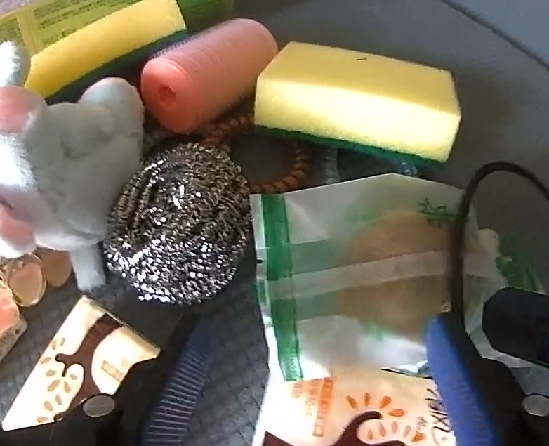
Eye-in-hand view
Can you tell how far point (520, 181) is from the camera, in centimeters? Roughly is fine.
About 21 cm from the camera.

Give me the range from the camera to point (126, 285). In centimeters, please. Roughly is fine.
I'd say 18 cm.

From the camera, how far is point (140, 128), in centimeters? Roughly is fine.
About 19 cm.

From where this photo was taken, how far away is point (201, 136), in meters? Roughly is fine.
Roughly 0.21 m from the viewpoint.

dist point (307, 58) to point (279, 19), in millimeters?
120 mm or so.

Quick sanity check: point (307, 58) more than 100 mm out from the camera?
yes

